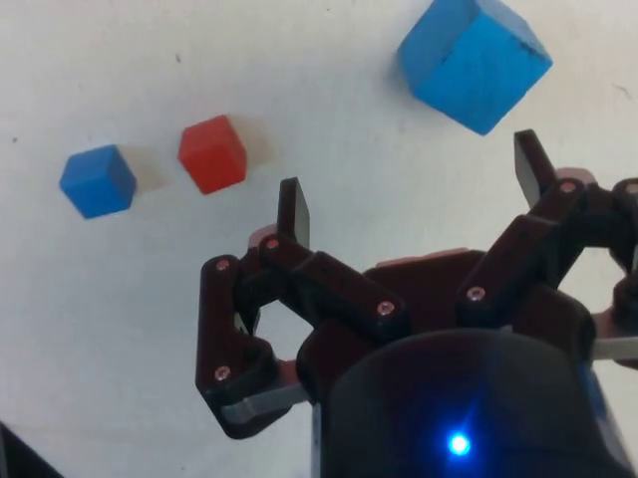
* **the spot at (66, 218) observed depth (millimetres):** 402
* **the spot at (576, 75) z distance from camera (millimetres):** 350
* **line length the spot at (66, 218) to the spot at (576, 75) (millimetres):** 328
